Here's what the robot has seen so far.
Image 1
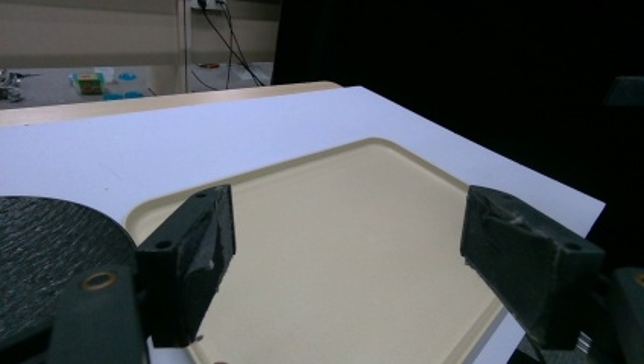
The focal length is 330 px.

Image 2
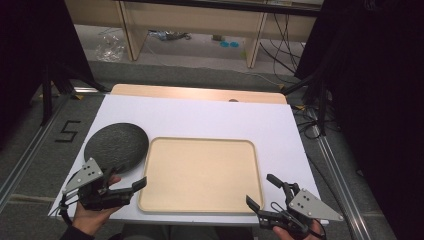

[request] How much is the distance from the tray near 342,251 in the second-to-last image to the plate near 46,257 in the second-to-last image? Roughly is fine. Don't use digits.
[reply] twenty-three centimetres
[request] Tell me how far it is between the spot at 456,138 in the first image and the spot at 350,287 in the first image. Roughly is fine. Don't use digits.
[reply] forty-six centimetres
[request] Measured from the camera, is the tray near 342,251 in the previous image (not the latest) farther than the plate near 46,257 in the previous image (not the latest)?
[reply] yes
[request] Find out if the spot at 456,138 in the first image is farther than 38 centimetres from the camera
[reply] yes
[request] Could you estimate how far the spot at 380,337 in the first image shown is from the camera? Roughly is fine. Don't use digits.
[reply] twenty-five centimetres
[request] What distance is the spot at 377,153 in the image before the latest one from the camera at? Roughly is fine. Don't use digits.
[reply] fifty centimetres
